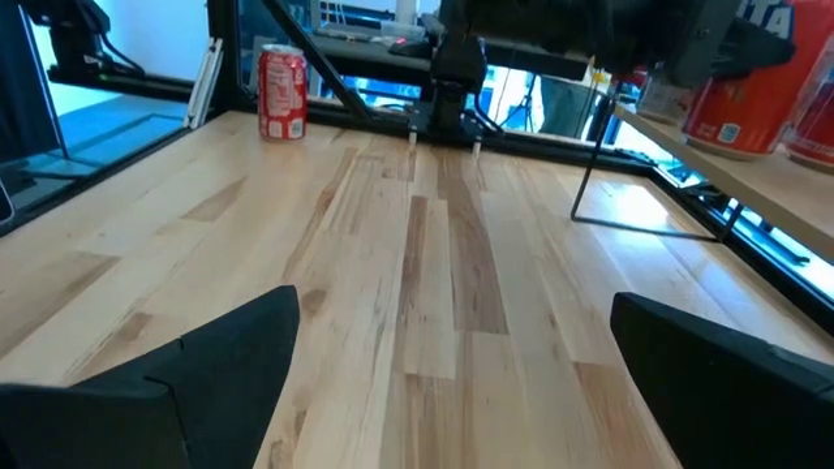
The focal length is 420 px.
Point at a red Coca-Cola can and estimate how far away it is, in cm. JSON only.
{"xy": [282, 64], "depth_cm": 55.0}
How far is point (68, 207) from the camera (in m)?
0.38
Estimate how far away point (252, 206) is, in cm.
43.6
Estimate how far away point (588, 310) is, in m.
0.37
